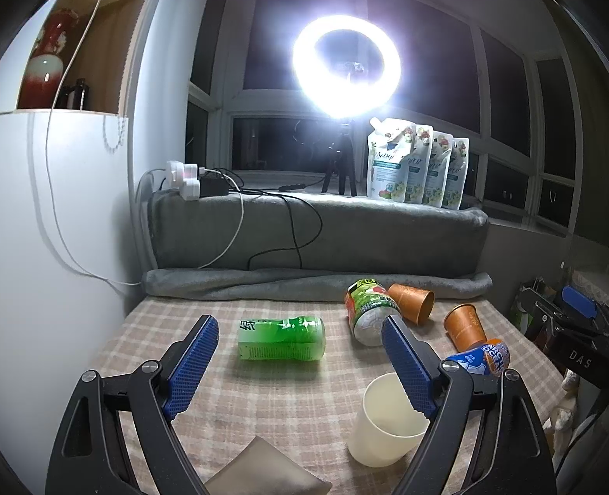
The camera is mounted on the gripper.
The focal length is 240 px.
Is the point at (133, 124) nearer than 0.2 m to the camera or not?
no
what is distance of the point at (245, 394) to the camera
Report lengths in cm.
roughly 25.5 cm
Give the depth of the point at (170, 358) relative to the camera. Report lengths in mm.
roughly 73 mm
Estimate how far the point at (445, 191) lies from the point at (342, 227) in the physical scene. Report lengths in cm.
roughly 36.7 cm
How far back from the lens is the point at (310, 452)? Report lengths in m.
roughly 0.184 m
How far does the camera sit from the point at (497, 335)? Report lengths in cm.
roughly 34.8 cm
